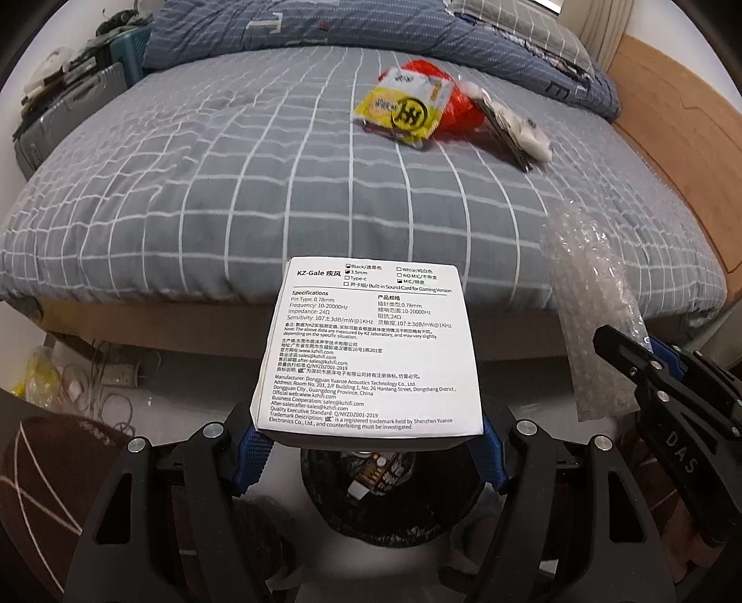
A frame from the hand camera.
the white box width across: 0.07 meters.
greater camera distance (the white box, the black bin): The black bin.
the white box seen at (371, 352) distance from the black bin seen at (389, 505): 0.48 meters.
